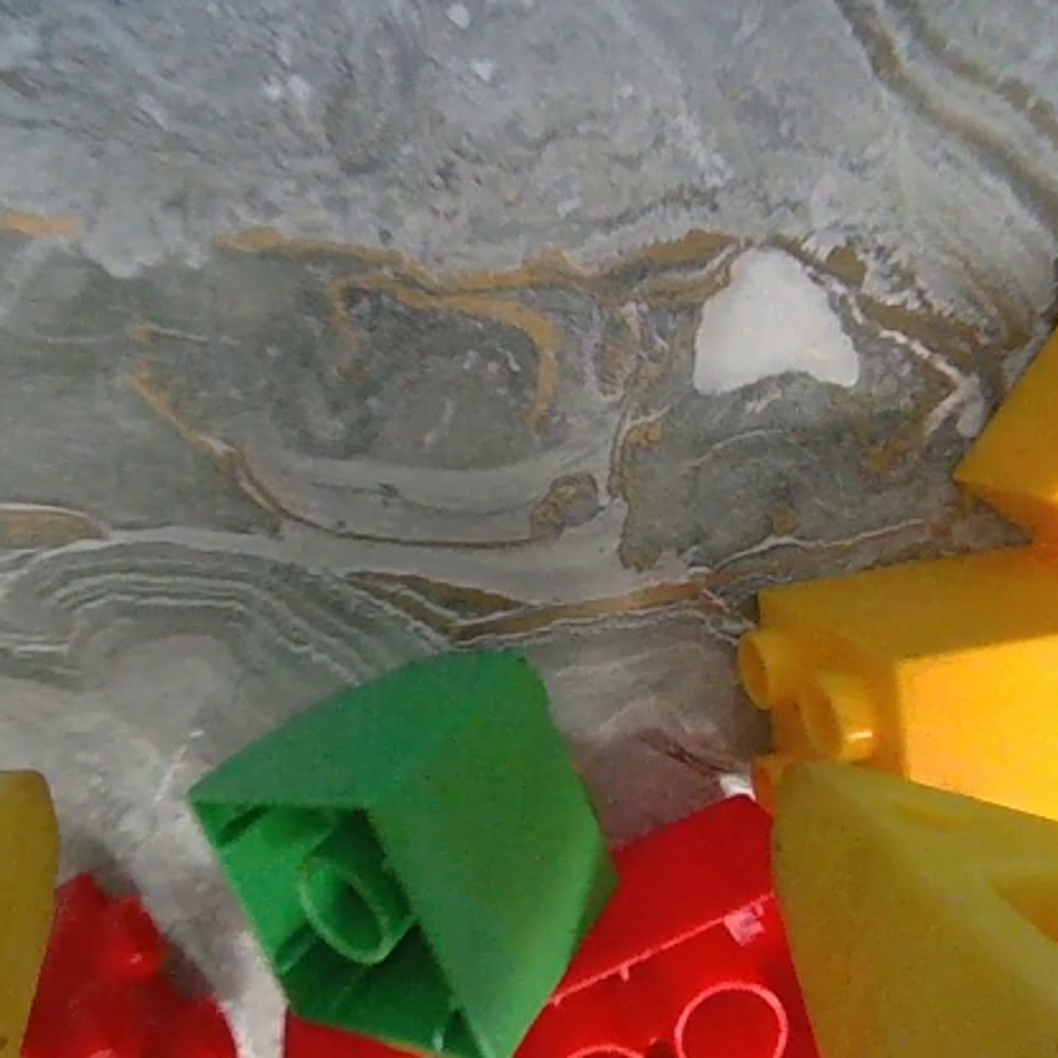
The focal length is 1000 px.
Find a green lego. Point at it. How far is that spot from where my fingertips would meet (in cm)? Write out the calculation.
Where the fingertips would meet: pixel (410, 824), depth ≈ 9.3 cm
Green lego: pixel (410, 843), depth ≈ 9.5 cm
Ahead = object depth − fingertip depth = 9.5 − 9.3 = 0.2 cm
Right of the fingertips ≈ 0.0 cm
Down from the fingertips ≈ 0.3 cm
Distance = √(ahead² + right² + down²) = √(0.2² + 0.0² + 0.3²) = 0.4 cm
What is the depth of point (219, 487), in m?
0.121
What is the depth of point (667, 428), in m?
0.125
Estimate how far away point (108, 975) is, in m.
0.107
